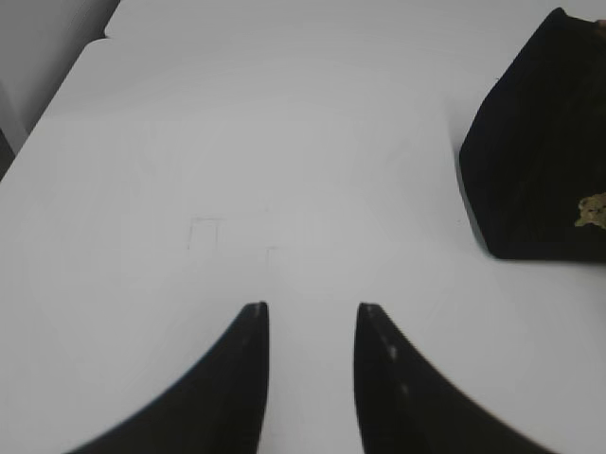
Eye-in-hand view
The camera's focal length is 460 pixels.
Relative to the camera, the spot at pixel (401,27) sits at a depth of 26.8 inches.
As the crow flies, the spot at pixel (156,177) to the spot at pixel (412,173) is 10.1 inches.
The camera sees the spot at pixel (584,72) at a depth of 12.0 inches.
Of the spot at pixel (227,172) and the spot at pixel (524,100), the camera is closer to the spot at pixel (524,100).
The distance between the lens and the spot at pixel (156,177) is 18.3 inches.
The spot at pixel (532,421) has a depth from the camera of 11.9 inches.
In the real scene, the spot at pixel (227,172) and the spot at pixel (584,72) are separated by 12.3 inches, point to point.
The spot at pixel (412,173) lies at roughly 18.3 inches from the camera.
